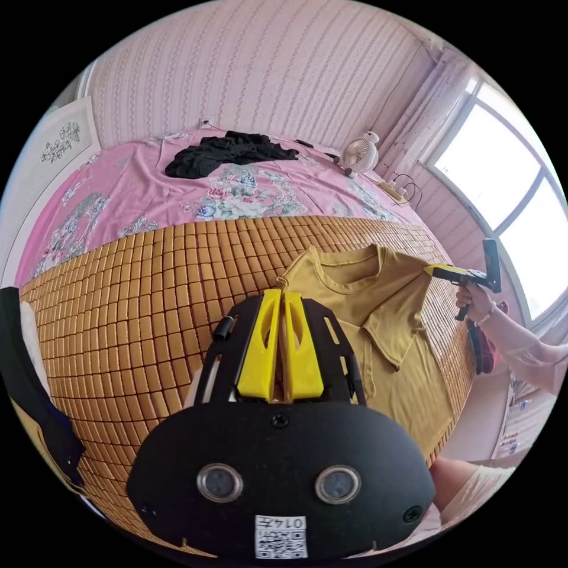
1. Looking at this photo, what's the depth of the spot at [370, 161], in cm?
about 81.7 centimeters
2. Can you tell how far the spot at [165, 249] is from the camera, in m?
about 0.332 meters
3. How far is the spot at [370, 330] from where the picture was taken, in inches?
about 14.7 inches
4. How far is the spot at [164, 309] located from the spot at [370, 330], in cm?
about 45.8 centimeters
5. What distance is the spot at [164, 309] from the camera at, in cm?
about 27.6 centimeters
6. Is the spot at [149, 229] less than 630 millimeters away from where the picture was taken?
yes
